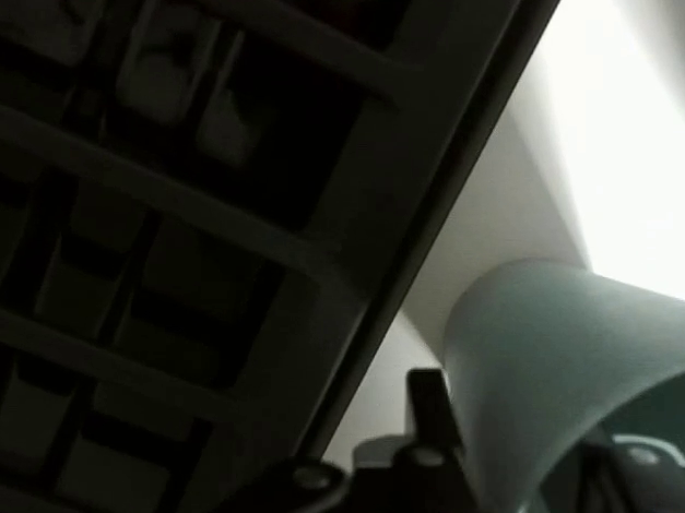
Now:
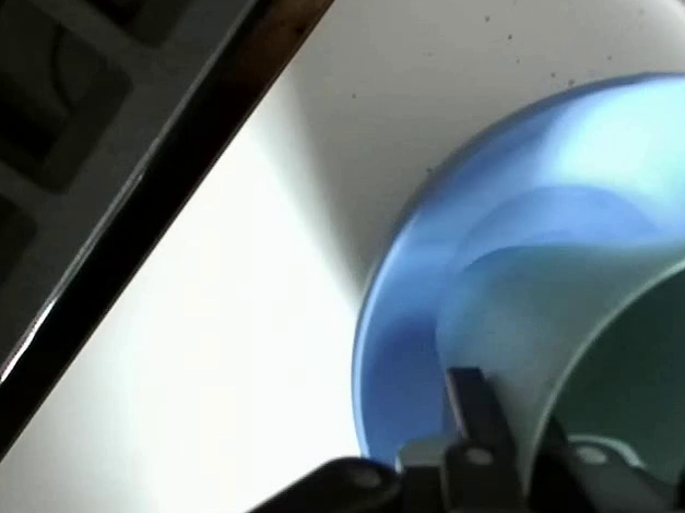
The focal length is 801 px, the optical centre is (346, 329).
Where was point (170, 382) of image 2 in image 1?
hidden
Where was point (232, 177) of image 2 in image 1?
[570, 33]
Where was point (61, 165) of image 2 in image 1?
[421, 34]
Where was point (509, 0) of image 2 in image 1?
out of view
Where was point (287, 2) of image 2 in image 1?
out of view
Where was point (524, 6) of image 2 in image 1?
out of view
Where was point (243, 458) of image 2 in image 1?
hidden
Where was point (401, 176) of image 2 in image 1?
out of view
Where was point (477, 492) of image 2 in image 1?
on the gripper
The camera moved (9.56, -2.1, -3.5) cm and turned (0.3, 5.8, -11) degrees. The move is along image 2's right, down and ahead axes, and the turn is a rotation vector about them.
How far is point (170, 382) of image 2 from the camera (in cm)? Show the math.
Match in image 1: hidden, so can't triangulate
Estimated depth ≈ 29.7 cm
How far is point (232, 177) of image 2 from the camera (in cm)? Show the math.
Match in image 1: (570, 33)
Lens distortion: small
Without the rotation = (570, 33) rotated by (-0.3, -5.8, 11) degrees = (535, 84)
Parallax in x = 535 − 232 = 303 px
Pixels from centre = 535 − 346 = 189 px
Depth = (focal length × move right − pixels from centre × move ahead) ÷ parallax = (801 × 9.56 − 189 × (-3.5)) ÷ 303 = (7657.56 − (-661.5)) ÷ 303 = 8319.06 ÷ 303 = 27.5 cm
